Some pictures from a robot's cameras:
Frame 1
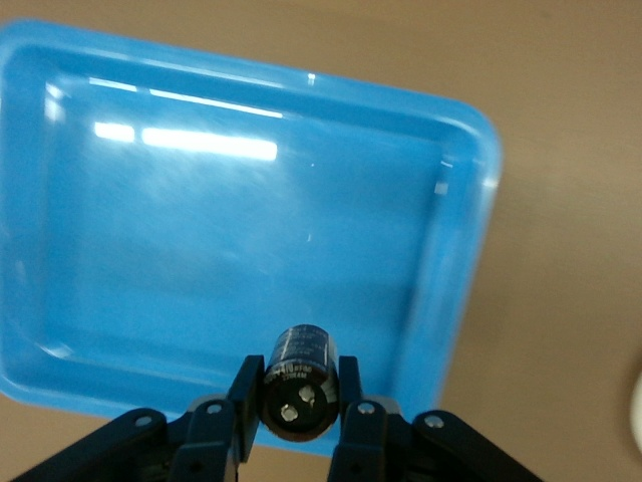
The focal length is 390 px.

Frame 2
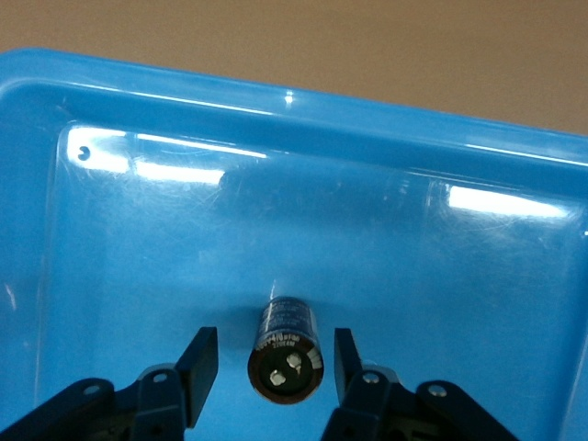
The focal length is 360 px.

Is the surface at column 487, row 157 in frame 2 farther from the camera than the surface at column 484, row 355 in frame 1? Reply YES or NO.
NO

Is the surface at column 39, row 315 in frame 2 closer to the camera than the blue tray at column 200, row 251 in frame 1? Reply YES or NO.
YES

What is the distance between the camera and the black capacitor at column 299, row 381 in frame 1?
0.134 m

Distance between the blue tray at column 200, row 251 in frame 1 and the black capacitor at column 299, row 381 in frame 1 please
0.182 m

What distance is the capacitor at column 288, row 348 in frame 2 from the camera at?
0.138 m

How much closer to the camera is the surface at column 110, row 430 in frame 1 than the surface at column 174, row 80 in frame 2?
0.036 m

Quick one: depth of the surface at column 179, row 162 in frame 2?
0.175 m

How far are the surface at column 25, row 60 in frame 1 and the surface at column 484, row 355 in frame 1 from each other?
0.382 m

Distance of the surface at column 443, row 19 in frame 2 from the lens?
0.171 m

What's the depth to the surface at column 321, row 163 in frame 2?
0.177 m

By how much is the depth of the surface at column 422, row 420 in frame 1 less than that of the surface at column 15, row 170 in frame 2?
0.046 m

